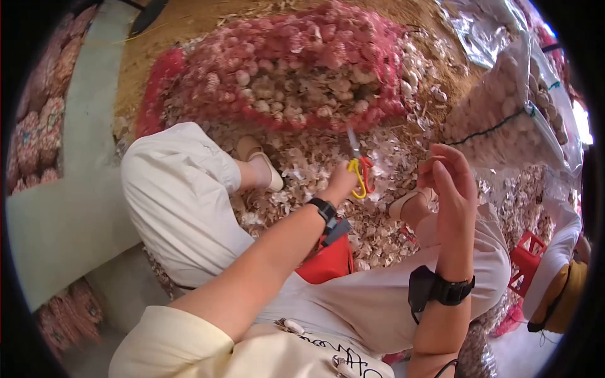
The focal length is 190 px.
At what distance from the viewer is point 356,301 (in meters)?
0.280

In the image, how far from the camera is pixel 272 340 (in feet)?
0.538

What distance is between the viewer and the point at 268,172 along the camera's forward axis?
589mm

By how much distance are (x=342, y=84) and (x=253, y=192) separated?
454mm

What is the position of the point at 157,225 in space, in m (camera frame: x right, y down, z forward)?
(-0.228, 0.051, 0.242)

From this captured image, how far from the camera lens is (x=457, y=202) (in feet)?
0.544

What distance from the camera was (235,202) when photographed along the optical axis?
67.9cm

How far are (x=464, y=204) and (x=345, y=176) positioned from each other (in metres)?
0.296

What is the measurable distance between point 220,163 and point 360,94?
0.451 meters

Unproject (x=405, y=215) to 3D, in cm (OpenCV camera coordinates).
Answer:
(34.0, 7.4, 57.0)

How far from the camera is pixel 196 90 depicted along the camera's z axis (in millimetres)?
484

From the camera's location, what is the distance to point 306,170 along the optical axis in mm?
633

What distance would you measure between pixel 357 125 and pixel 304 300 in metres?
0.499

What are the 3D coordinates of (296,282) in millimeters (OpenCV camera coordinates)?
(-10, 184, 370)

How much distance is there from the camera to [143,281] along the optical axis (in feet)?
2.933

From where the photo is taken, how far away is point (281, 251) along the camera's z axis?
29.4 cm

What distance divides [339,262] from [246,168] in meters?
0.349

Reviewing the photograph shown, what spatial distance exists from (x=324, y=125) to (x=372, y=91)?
0.197m
